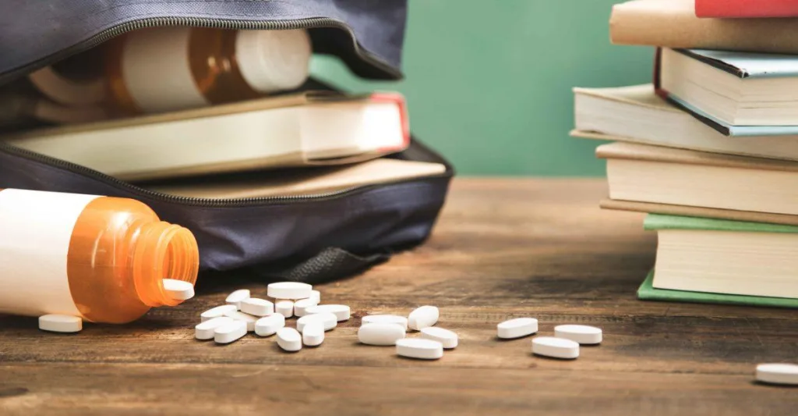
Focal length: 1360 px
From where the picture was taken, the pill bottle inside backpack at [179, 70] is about 58.3 centimetres away.
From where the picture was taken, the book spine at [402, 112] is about 63.8 centimetres away.
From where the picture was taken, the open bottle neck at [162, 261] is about 49.8 centimetres away.
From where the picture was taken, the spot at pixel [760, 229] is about 51.8 centimetres away.
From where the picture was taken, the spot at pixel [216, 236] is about 55.1 centimetres away.
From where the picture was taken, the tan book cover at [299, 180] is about 58.3 centimetres away.
